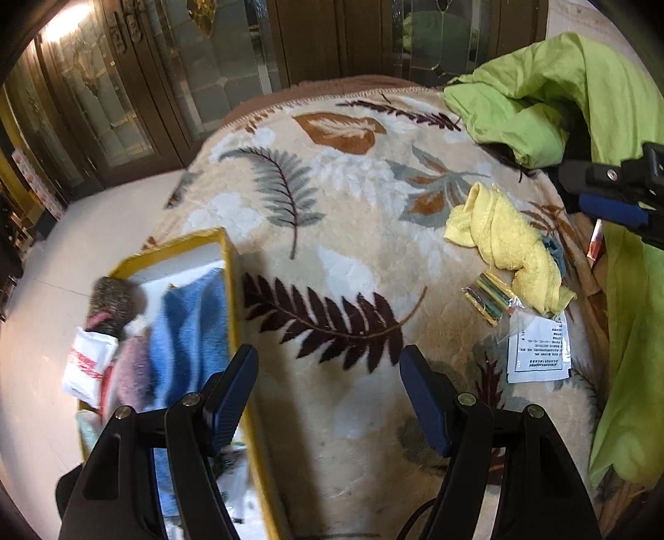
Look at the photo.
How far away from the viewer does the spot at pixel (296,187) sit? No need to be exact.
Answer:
Close to 0.28 m.
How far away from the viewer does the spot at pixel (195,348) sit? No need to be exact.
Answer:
Close to 0.14 m.
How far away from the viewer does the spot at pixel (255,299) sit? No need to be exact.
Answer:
Close to 0.22 m.
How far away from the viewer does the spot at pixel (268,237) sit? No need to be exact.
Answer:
Close to 0.25 m.
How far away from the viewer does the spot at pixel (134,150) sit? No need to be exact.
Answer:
Close to 1.00 m.
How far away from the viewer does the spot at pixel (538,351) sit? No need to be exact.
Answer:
Close to 0.16 m.
